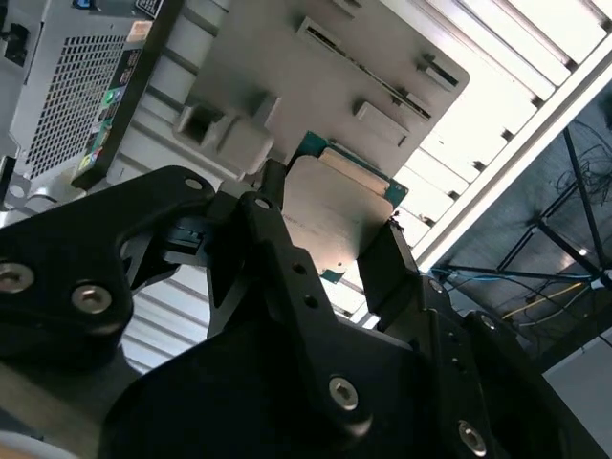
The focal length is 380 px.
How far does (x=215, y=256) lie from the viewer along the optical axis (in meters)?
0.108

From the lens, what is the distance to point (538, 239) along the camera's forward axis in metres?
1.370

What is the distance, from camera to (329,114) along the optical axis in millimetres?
369

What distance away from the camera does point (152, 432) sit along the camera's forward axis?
5.2 cm

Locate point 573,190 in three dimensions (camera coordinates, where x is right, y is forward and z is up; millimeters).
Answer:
(854, 1189, 117)

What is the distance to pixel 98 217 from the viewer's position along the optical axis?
78mm

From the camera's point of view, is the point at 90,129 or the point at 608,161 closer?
the point at 90,129

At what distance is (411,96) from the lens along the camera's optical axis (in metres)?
0.337

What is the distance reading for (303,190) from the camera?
5.48 inches

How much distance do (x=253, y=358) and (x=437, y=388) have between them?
3.7 cm

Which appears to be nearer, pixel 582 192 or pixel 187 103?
pixel 187 103

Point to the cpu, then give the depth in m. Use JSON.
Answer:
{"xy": [334, 216], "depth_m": 0.144}

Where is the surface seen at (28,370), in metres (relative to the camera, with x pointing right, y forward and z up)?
(-0.041, 0.055, -0.021)

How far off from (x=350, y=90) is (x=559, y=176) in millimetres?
1229

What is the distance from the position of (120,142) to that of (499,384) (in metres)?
0.379

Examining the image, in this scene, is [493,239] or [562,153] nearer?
[562,153]

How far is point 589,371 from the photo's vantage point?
3.837 feet

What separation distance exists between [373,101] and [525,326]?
1564 millimetres

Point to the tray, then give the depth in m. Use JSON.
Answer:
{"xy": [286, 57], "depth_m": 0.346}
